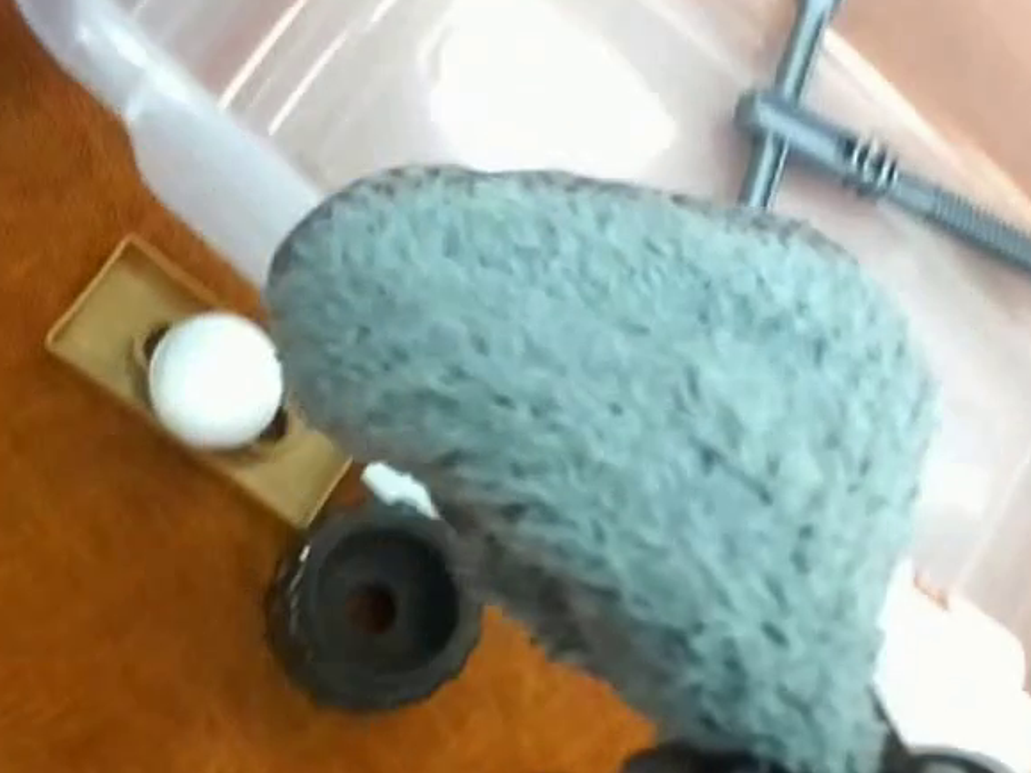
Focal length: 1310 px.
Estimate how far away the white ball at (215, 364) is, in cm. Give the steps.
Actual size ~ 3.6 cm
Endpoints: (215, 312), (215, 449)
Size in pixels = 449 - 312 = 137 px
Depth = focal length * actual size / size in pixels = 1310 * 3.6 / 137 = 34.4 cm
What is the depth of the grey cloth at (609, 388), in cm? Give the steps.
Actual size ~ 7.2 cm
Endpoints: (342, 190), (883, 590)
Size in pixels = sqrt((883 - 342)**2 + (590 - 190)**2) = 673 px
Depth = focal length * actual size / size in pixels = 1310 * 7.2 / 673 = 14.0 cm
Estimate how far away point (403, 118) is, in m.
0.403
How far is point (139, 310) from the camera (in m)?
0.368
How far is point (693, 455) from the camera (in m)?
0.134
